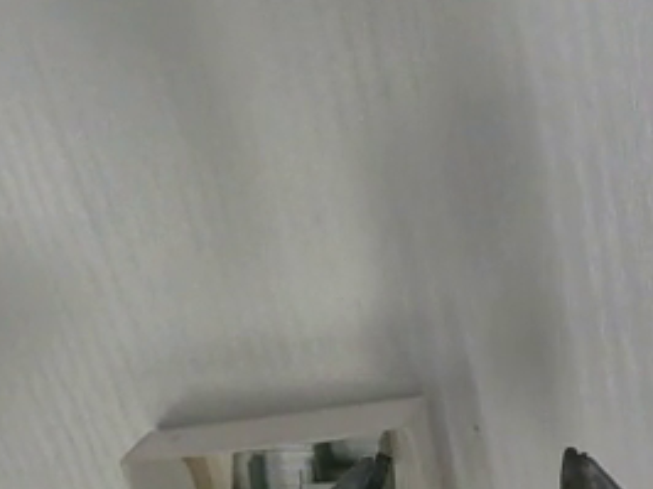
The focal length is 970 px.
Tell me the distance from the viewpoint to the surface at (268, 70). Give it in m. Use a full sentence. From the viewpoint of this photo, the surface at (268, 70) is 0.167 meters away.
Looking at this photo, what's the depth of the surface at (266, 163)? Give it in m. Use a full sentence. From the viewpoint of this photo, the surface at (266, 163) is 0.171 meters away.
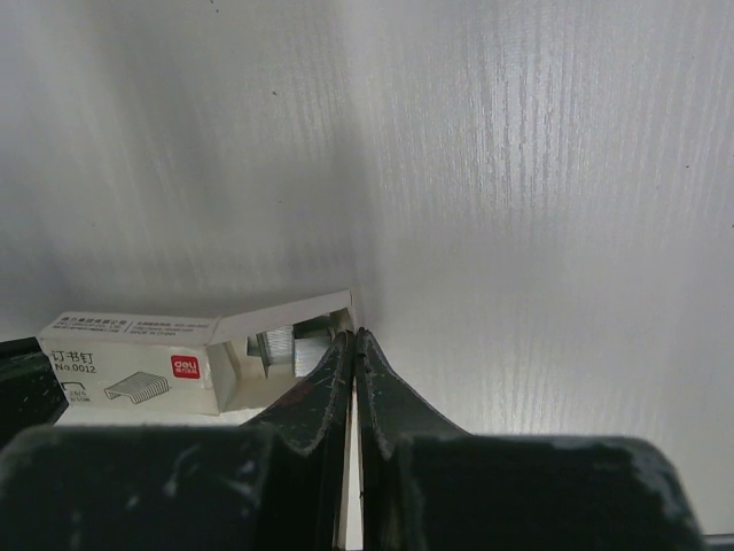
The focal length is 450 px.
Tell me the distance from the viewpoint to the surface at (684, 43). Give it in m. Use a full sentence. From the viewpoint of this photo, the surface at (684, 43) is 0.114 meters away.
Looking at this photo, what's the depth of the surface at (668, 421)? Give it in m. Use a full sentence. From the viewpoint of this photo, the surface at (668, 421) is 0.165 meters away.
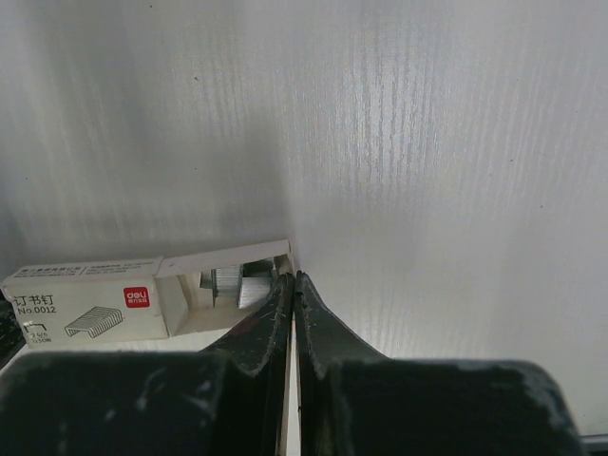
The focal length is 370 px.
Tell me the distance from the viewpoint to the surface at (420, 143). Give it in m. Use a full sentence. From the viewpoint of this photo, the surface at (420, 143) is 0.136 meters away.
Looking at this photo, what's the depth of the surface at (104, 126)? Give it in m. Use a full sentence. From the viewpoint of this photo, the surface at (104, 126) is 0.128 meters away.
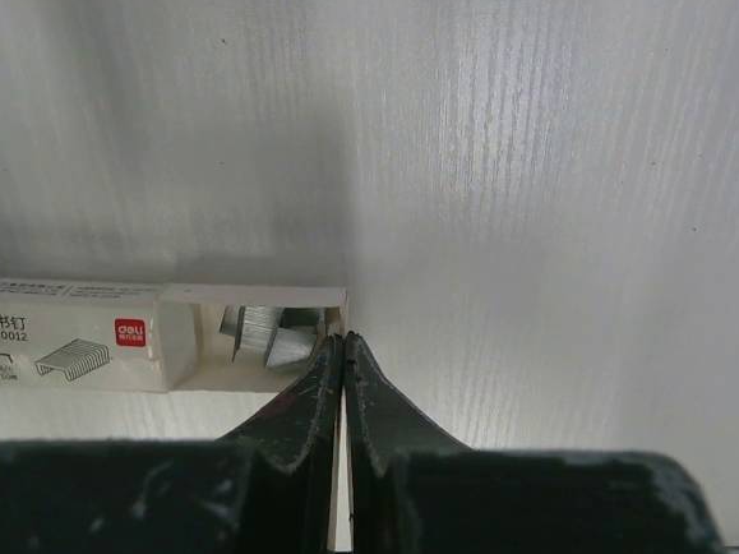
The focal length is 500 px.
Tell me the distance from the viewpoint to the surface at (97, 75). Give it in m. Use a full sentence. From the viewpoint of this photo, the surface at (97, 75) is 0.126 meters away.
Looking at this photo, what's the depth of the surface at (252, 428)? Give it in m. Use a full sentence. From the viewpoint of this photo, the surface at (252, 428) is 0.080 meters away.
